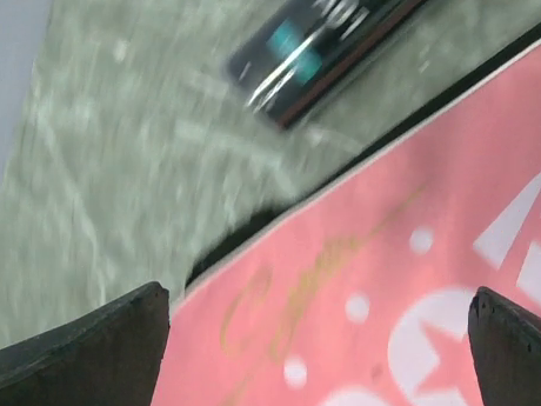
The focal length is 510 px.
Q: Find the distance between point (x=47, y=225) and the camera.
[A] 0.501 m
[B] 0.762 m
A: A
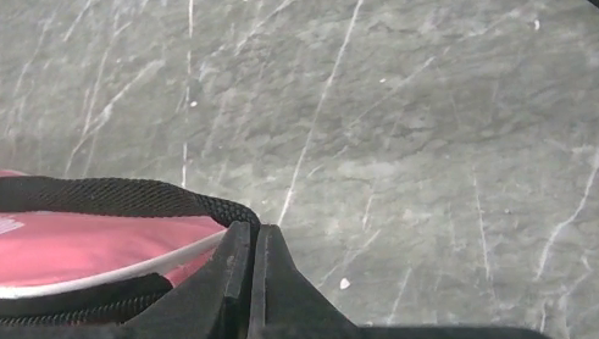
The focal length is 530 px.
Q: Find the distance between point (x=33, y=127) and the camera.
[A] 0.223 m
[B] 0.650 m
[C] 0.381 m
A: B
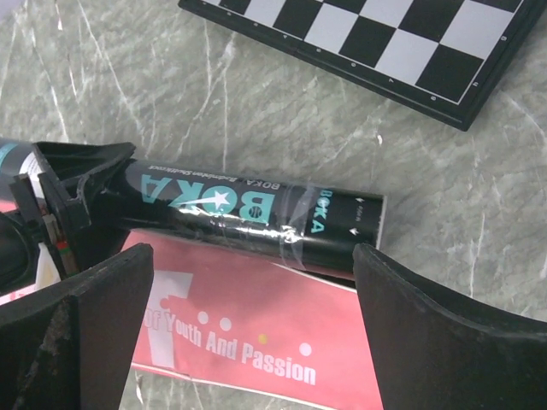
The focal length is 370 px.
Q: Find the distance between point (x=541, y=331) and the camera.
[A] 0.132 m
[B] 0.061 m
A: B
